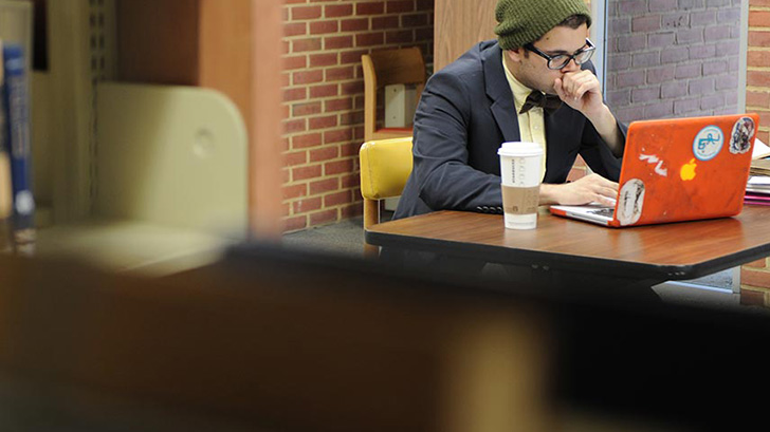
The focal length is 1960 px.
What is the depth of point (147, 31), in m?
2.22
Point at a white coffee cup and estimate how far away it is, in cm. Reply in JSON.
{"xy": [520, 183], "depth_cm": 356.2}
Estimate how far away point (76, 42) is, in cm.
220.5
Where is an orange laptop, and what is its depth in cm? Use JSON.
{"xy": [679, 172], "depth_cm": 359.6}
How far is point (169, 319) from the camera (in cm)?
139.3
